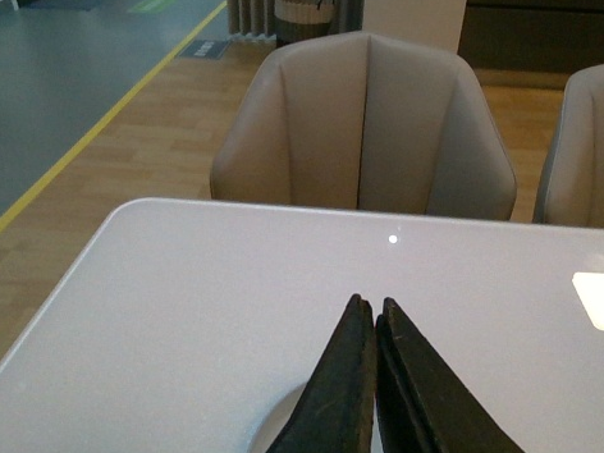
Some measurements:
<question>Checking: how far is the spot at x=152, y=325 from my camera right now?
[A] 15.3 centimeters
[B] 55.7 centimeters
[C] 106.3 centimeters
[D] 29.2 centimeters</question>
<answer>B</answer>
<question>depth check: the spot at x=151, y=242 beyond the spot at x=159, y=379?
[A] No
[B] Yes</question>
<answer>B</answer>
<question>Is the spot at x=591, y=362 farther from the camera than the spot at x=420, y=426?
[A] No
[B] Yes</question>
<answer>B</answer>
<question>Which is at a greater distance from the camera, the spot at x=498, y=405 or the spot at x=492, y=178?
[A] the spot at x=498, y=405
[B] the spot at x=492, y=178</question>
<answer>B</answer>
